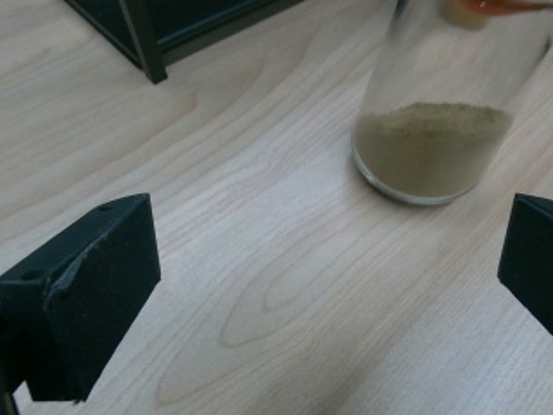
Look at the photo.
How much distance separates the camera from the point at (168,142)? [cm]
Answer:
26.9 centimetres.
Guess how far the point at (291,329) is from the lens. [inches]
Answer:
8.0 inches.
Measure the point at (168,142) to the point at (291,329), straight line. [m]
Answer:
0.155 metres.
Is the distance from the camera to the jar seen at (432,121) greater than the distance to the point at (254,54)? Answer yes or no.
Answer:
No.
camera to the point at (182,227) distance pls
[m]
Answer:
0.235 metres.
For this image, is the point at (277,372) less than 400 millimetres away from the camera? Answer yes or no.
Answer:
Yes.
